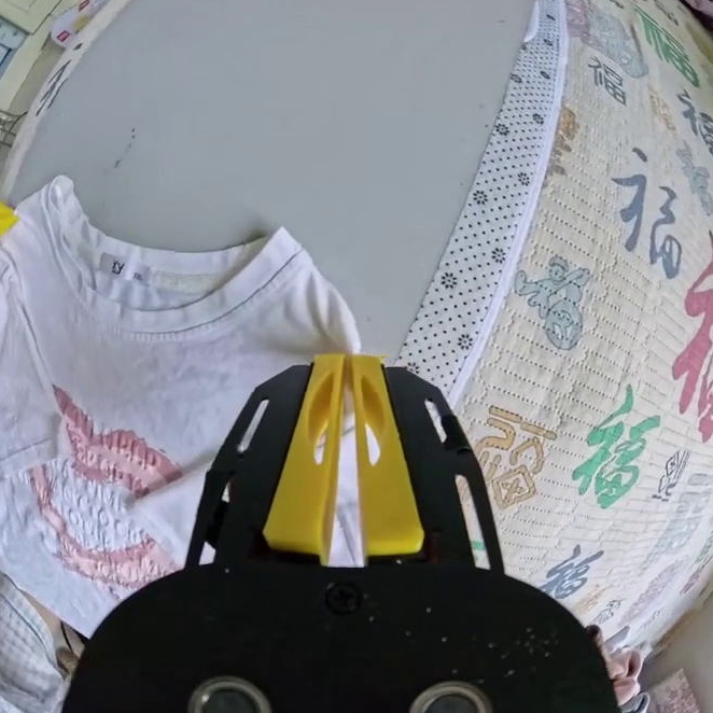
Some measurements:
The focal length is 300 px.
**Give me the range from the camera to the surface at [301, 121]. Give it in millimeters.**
That's 212 mm.

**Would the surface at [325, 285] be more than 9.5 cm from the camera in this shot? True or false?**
True

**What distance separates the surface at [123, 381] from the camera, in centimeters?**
Approximately 23.3 cm.

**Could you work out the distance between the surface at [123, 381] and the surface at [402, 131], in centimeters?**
The distance is about 33.4 cm.

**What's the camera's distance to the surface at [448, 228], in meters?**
Somewhere near 0.227 m.

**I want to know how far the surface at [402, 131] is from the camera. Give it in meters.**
Approximately 0.216 m.

